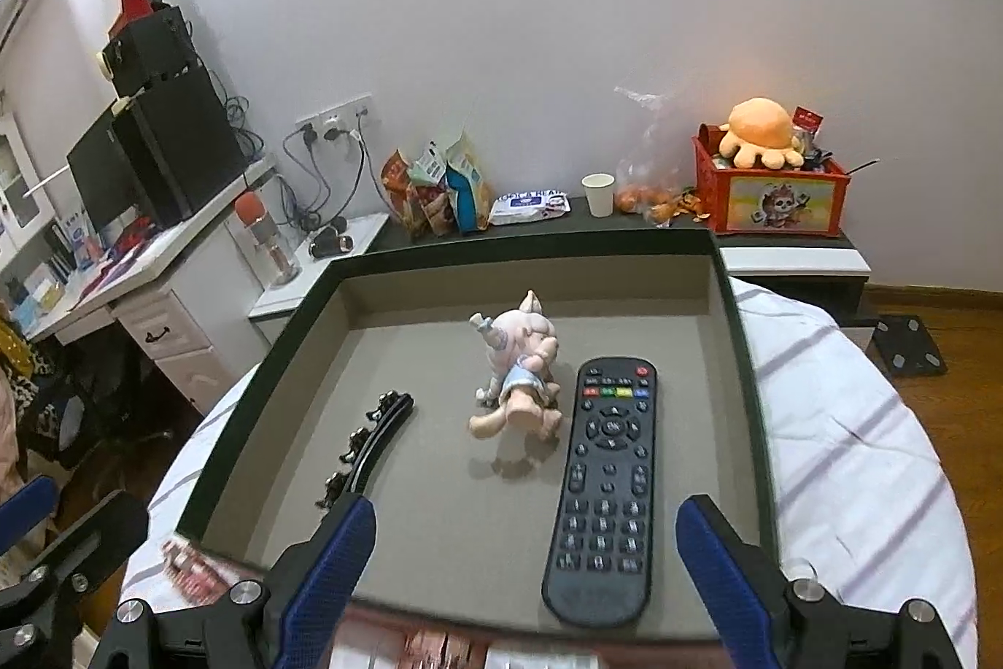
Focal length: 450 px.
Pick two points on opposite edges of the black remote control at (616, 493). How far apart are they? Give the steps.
True span: about 4.2 cm
Edge pixels: (563, 484), (652, 499)
Span in the image = sqrt((652 - 563)^2 + (499 - 484)^2) = 90 px
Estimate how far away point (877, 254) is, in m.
1.04
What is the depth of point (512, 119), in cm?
95.3
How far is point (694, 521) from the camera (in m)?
0.10
